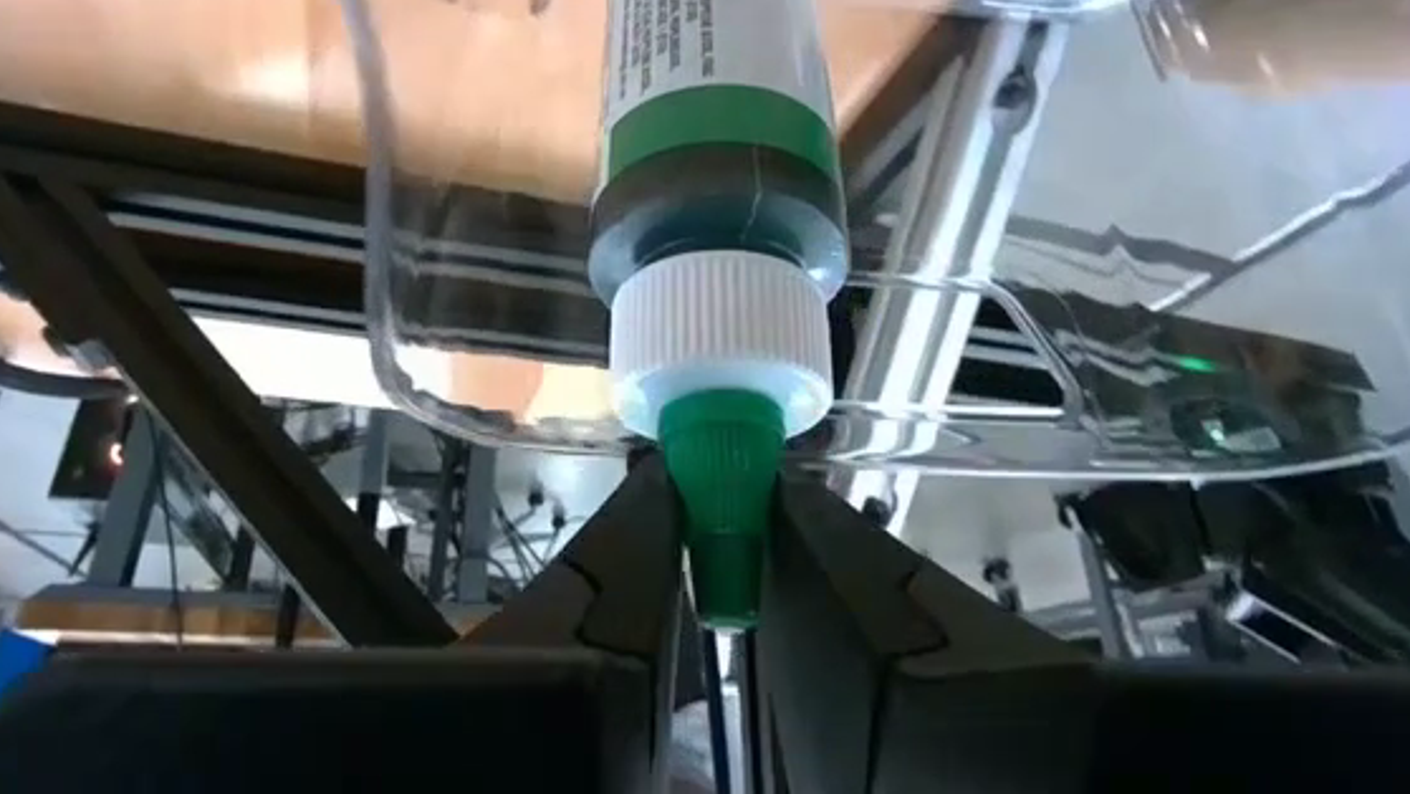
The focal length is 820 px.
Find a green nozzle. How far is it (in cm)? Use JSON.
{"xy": [721, 436], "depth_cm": 9.6}
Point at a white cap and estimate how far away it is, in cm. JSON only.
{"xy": [721, 309], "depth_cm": 9.7}
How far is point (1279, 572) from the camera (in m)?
0.32
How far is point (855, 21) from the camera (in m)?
0.19
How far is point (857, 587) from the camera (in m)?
0.07
